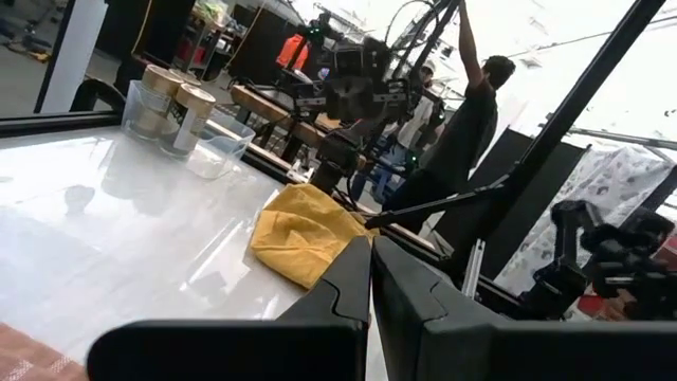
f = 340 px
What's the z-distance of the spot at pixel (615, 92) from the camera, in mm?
About 3871 millimetres

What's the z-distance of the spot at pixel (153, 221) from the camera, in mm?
About 400 millimetres

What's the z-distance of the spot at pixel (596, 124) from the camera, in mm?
About 4129 millimetres

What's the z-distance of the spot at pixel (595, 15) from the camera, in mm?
About 3957 millimetres

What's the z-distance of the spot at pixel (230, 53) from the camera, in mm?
About 5336 millimetres

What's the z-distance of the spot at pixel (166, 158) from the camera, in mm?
About 562 millimetres

